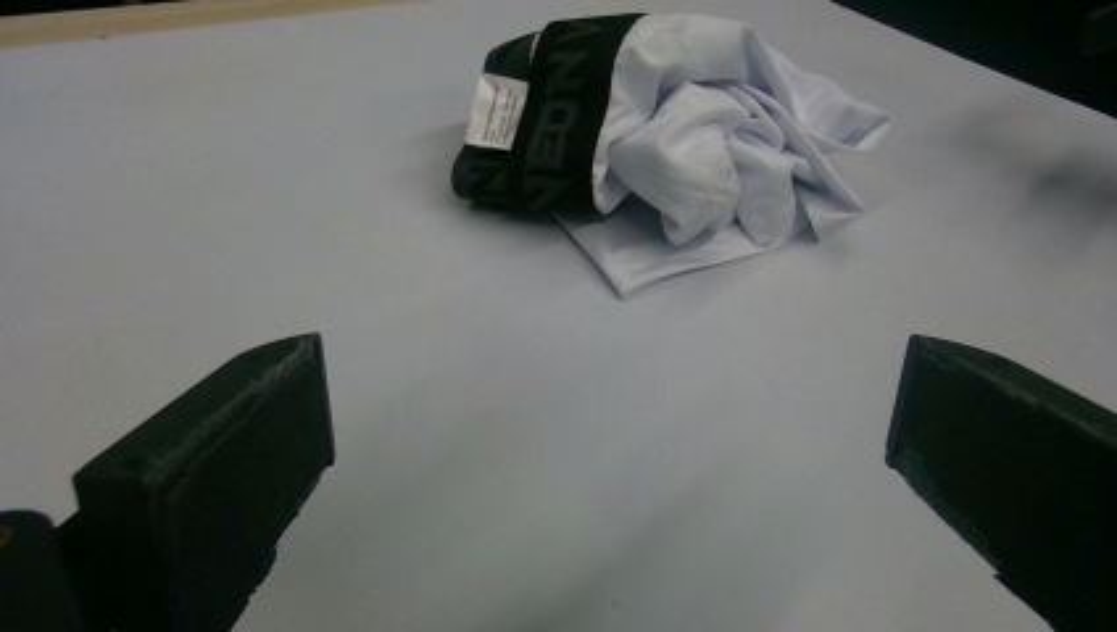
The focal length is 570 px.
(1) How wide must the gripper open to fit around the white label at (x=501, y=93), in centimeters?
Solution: It measures about 2 cm.
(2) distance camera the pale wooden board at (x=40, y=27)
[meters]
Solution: 0.34 m.
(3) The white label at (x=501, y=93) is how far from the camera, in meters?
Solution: Estimated at 0.23 m.
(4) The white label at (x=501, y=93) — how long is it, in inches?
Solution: I make the white label at (x=501, y=93) about 1 in.
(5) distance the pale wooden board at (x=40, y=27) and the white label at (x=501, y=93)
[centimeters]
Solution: About 32 cm apart.
